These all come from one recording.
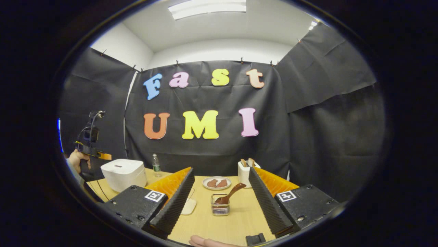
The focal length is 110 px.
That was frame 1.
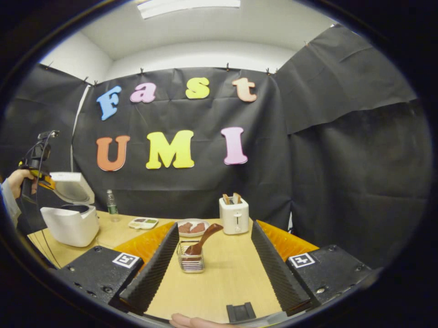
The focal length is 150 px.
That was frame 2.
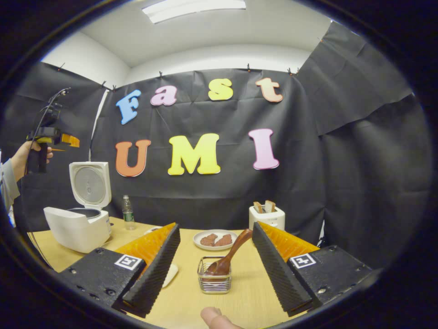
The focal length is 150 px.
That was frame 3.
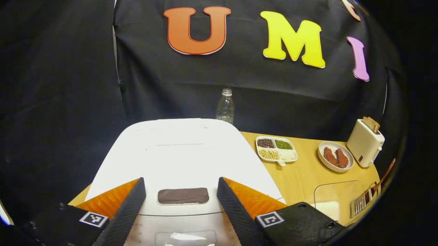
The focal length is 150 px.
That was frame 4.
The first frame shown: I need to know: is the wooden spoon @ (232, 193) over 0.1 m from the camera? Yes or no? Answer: yes
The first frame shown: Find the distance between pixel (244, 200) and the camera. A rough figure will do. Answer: 0.45 m
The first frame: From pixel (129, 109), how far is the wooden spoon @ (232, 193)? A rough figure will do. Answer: 1.48 m
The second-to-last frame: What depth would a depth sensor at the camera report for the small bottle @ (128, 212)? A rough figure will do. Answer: 0.65 m
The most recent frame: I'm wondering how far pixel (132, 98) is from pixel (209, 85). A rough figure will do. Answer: 0.41 m
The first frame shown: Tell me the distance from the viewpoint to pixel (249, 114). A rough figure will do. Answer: 1.04 m
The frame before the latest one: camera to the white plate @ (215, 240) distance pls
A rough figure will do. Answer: 0.59 m
